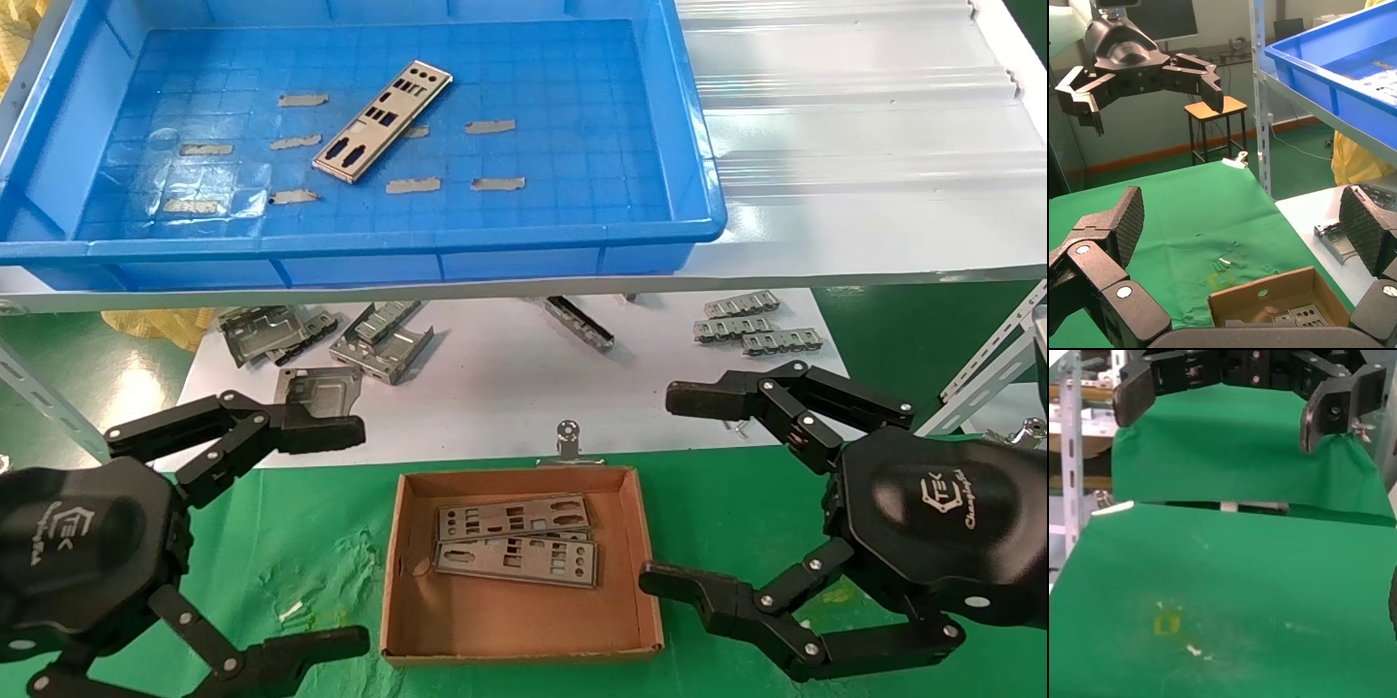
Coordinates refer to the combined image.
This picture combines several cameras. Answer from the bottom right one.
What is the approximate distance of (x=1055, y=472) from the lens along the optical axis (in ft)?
6.177

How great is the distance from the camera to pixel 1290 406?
1.503 m

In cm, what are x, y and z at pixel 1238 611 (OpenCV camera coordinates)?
(2.0, 12.3, 75.7)

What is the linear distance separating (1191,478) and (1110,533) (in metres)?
0.602

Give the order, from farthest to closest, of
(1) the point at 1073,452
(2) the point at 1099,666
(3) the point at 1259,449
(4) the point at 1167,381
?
(3) the point at 1259,449, (1) the point at 1073,452, (2) the point at 1099,666, (4) the point at 1167,381

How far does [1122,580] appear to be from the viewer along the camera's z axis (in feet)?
2.565

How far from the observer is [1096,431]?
1441 mm

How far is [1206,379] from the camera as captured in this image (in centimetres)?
35.7

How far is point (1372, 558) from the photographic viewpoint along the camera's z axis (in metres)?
0.911

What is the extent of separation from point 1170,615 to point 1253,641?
11.8 cm

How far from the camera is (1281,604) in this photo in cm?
77.9

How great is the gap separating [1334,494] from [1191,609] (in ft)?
2.733

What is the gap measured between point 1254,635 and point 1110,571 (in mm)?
234

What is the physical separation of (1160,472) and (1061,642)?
0.838 m

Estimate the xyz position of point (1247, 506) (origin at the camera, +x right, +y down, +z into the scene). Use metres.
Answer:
(0.064, -0.049, 1.517)

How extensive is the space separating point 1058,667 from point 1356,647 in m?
0.383

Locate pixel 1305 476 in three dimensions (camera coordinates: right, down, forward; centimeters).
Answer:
(21.5, -12.6, 146.0)

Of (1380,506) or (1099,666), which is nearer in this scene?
(1099,666)

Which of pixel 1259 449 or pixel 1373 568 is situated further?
pixel 1259 449

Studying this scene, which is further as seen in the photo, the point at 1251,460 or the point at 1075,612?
the point at 1251,460

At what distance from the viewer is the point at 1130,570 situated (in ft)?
2.636

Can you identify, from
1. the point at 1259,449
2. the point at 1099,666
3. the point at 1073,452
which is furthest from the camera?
the point at 1259,449

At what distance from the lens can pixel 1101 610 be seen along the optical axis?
720 millimetres
